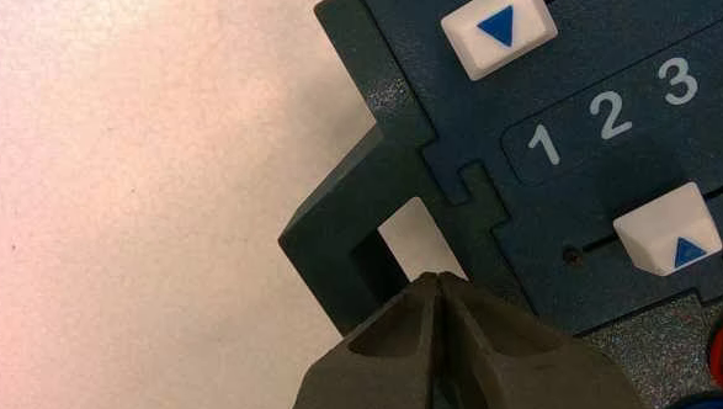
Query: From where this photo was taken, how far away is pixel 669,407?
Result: That's 0.135 m.
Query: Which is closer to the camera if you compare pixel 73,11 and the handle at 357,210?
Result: The handle at 357,210 is the nearer one.
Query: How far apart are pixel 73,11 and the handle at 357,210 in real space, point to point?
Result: Straight line: 0.154 m.
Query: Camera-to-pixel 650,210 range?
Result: Close to 0.108 m.
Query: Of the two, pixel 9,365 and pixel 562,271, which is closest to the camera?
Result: pixel 562,271
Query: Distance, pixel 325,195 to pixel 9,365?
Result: Somewhere around 0.239 m.
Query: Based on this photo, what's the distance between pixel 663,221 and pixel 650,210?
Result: Around 0.004 m.
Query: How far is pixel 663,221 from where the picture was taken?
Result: Approximately 0.104 m.
